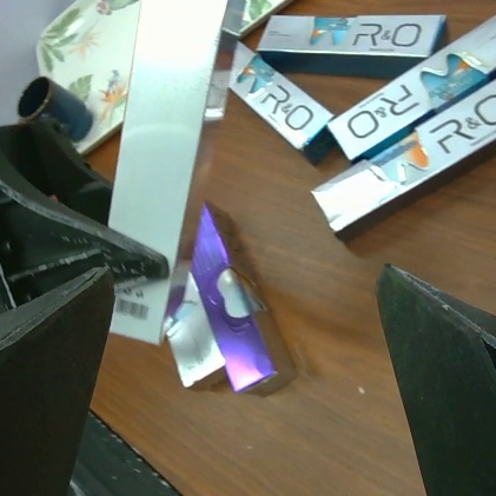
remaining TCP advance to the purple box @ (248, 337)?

9.1 centimetres

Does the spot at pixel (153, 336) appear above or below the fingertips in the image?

below

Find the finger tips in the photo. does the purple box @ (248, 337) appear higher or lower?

lower

